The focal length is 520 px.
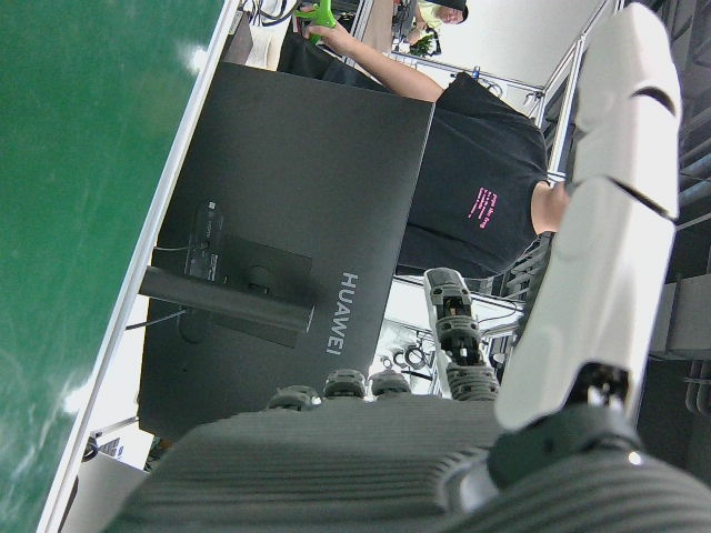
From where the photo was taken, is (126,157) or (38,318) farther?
(126,157)

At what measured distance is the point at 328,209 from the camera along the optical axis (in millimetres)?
619

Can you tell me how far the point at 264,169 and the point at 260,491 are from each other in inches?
23.01

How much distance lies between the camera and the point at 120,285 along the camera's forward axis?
0.827 feet

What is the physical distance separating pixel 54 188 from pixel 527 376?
0.592ft

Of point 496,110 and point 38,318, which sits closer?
point 38,318

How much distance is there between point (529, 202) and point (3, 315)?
1296mm

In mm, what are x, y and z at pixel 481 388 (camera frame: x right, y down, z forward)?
(43, 40, 176)

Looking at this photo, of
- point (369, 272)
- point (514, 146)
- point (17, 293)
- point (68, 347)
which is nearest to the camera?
point (17, 293)

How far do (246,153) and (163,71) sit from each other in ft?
1.314

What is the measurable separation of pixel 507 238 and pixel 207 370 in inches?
35.09

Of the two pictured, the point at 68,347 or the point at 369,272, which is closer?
the point at 68,347

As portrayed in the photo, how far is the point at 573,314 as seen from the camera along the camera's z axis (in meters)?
0.074

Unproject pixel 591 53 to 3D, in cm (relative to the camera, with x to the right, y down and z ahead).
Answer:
(4.5, -4.1, 9.8)

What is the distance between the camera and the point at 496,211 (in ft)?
4.315

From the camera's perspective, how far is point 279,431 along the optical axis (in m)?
0.089

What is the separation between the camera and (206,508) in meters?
0.074

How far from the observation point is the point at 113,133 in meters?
0.213

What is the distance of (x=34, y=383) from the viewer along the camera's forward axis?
0.205 metres

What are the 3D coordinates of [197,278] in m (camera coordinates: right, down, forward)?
(-0.182, 0.009, 0.588)

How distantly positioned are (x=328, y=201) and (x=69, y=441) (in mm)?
422

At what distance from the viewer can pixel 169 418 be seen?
2.404ft

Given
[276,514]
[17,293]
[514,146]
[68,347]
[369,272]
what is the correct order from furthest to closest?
[514,146] → [369,272] → [68,347] → [17,293] → [276,514]
